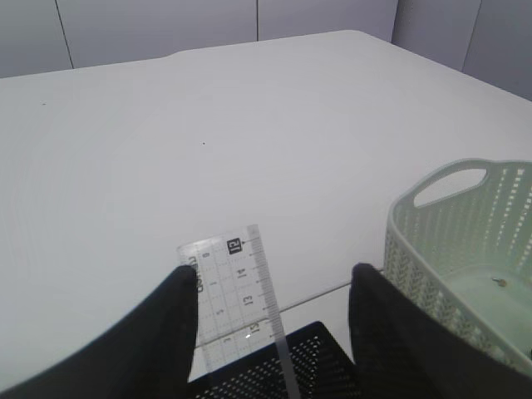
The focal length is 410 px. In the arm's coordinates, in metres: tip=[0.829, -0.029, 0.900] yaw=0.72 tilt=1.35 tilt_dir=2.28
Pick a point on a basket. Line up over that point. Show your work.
Basket: pixel (459, 248)
Spot straight below the gripper: (266, 391)
Gap right in the picture ≈ 0.144 m
Gap up in the picture ≈ 0.145 m
Picture right, in the arm's axes = (cos(yaw), sin(yaw)) = (cos(0.72), sin(0.72)) = (0.752, 0.659)
Picture up, in the arm's axes = (-sin(yaw), cos(yaw)) = (-0.659, 0.752)
Move = gap right × picture right + gap up × picture up = 0.144 × (0.752, 0.659) + 0.145 × (-0.659, 0.752) = (0.013, 0.204) m
Target = tip + move = (0.829, -0.029) + (0.013, 0.204) = (0.842, 0.175) m
Distance to move = √(0.013² + 0.204²) = 0.204 m
Lined up before the move (within 0.02 m)? 0.204 ≥ 0.02, so no
